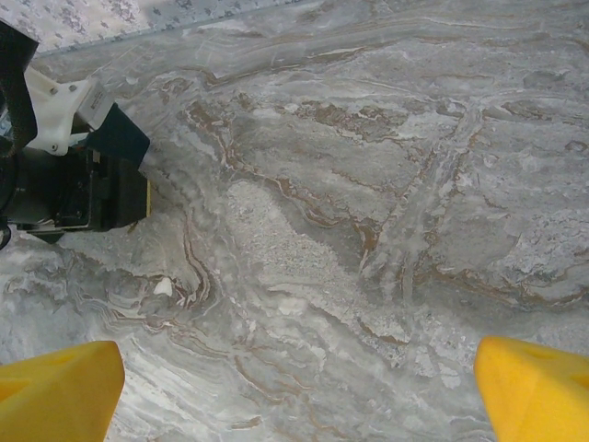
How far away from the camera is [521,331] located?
0.779 ft

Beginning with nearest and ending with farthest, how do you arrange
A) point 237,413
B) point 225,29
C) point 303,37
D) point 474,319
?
point 474,319, point 237,413, point 303,37, point 225,29

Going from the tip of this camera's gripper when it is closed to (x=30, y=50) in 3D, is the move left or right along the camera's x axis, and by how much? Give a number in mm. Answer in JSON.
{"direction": "left", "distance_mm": 151}

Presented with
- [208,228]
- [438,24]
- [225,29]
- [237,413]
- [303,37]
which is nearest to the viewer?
[237,413]

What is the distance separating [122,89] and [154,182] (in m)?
0.215

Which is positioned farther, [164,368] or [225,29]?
[225,29]

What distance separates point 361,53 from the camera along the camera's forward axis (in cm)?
41.1

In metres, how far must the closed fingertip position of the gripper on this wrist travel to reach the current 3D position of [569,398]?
0.056

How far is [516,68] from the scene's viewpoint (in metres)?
0.334

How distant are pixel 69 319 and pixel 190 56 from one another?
0.382m

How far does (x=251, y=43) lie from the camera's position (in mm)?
487

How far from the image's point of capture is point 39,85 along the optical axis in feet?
0.965

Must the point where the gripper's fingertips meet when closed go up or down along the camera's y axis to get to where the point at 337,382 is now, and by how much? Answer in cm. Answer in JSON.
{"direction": "down", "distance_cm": 8.1}

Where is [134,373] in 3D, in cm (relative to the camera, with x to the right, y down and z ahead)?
(-14.1, 13.3, 31.2)

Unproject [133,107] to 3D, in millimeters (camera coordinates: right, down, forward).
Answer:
(-229, -161, 504)

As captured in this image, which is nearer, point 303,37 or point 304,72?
point 304,72

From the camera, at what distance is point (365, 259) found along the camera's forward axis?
295 millimetres

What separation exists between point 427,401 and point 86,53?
73.9 cm

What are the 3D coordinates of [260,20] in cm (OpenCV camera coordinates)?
(-4.9, -28.5, 50.6)

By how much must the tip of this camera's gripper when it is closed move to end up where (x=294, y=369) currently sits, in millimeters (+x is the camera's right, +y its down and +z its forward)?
(-2, 77, 179)

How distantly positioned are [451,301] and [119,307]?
0.302 meters

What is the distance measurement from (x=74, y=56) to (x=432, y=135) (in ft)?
2.149

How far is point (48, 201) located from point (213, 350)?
0.558 feet

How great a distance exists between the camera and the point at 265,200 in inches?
13.99

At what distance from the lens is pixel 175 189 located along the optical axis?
1.321 ft

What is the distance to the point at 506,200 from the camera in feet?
0.922

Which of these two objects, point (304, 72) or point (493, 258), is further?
point (304, 72)
